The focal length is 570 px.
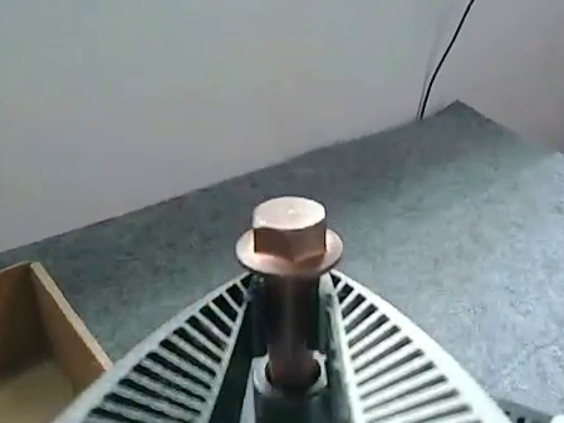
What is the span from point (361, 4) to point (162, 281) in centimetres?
33.0

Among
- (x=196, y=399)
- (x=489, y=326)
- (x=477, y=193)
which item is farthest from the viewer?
(x=477, y=193)

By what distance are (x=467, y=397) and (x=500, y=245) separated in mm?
427

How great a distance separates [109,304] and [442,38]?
477 mm

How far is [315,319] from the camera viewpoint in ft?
0.36

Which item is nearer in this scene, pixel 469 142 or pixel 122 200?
pixel 122 200

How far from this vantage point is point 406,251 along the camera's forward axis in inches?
18.12

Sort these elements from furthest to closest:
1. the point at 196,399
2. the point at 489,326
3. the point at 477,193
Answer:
the point at 477,193, the point at 489,326, the point at 196,399

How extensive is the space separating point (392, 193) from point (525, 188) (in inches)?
5.57

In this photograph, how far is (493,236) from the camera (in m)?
0.49

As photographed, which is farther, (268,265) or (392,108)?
(392,108)

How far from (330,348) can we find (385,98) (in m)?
0.57

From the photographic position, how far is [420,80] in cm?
65.8

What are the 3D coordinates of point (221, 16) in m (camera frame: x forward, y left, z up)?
(0.464, 0.049, 0.160)

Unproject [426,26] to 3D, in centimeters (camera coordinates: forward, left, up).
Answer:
(62.0, -15.9, 20.4)

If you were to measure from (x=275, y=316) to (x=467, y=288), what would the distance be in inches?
13.81

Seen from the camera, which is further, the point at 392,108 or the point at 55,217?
the point at 392,108

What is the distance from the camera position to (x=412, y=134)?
642mm

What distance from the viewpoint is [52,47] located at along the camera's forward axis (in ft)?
1.29

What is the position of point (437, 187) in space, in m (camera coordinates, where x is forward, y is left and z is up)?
(0.550, -0.151, 0.023)

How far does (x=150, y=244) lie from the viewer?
17.01 inches

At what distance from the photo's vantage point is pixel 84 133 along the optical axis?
17.46 inches

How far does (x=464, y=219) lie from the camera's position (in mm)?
509
